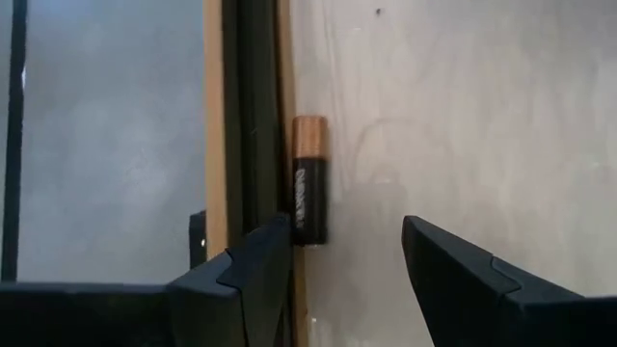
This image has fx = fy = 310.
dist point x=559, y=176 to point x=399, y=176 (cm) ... 5
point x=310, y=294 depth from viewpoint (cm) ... 11
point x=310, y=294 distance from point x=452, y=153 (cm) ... 7
